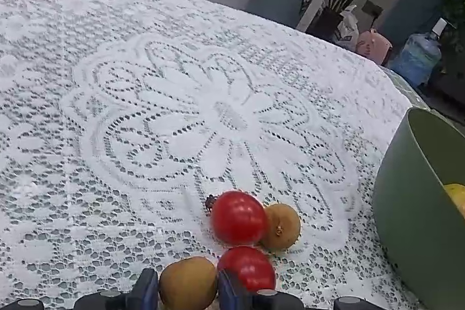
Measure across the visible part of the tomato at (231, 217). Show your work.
Physical span ≈ 3.0 cm
Edge pixels: (211, 217), (266, 217)
Apparent span = 266 − 211 = 55 px
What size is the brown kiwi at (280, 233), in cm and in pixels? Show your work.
Physical span ≈ 2.7 cm
Edge pixels: (278, 250), (284, 204)
Apparent span = √((284 − 278)² + (250 − 204)²) = 46 px
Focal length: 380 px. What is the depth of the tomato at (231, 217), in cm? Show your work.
Depth = focal length × physical span / apparent span = 380 × 3.0 / 55 = 20.7 cm
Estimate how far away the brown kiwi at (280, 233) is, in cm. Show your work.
Depth = focal length × physical span / apparent span = 380 × 2.7 / 46 = 22.3 cm
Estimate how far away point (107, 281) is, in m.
0.172
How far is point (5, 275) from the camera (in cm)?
15.2
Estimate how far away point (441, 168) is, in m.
0.322
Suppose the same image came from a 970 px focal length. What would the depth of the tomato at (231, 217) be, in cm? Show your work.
Depth = focal length × physical span / apparent span = 970 × 3.0 / 55 = 52.9 cm
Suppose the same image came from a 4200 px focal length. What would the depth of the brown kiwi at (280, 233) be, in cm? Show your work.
Depth = focal length × physical span / apparent span = 4200 × 2.7 / 46 = 246.5 cm
